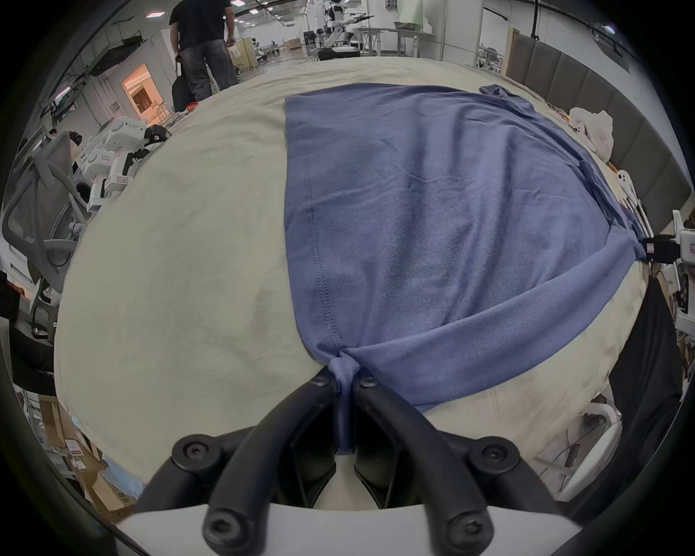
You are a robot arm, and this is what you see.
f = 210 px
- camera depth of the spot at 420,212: 0.143 meters
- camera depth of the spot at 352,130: 0.188 meters
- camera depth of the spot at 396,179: 0.152 meters
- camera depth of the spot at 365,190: 0.150 meters
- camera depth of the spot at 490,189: 0.144 meters
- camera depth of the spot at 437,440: 0.048 meters
